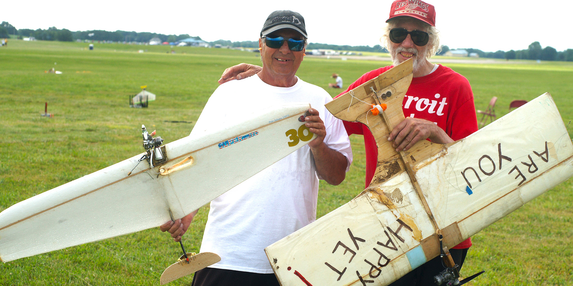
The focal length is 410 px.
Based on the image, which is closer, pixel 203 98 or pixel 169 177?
pixel 169 177

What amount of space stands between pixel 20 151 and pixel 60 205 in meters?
7.89

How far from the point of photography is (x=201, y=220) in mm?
5789

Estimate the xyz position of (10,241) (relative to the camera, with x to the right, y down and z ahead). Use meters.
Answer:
(-1.31, 0.47, 1.93)

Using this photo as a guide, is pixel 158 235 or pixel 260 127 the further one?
pixel 158 235

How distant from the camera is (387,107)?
2182mm

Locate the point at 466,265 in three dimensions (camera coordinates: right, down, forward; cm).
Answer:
(211, 143, 475)

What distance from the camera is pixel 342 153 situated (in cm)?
251

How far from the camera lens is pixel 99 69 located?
3384cm

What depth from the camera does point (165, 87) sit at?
22609 mm

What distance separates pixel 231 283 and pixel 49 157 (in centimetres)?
727

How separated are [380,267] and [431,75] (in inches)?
48.3

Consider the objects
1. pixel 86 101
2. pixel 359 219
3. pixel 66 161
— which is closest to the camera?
pixel 359 219

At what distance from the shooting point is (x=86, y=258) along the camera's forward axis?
4559 mm

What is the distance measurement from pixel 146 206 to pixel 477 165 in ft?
5.88

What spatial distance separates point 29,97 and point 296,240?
18.0 metres

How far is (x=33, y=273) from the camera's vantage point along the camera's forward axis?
4.20 metres

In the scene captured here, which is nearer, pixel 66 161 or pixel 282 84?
pixel 282 84

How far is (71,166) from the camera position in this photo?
7656mm

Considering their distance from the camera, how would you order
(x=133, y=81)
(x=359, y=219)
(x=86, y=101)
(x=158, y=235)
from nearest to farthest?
(x=359, y=219), (x=158, y=235), (x=86, y=101), (x=133, y=81)

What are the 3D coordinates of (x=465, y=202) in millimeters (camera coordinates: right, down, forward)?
(965, 322, 2195)

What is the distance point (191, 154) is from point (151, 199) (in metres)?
0.31

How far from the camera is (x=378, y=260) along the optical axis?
2.12 m
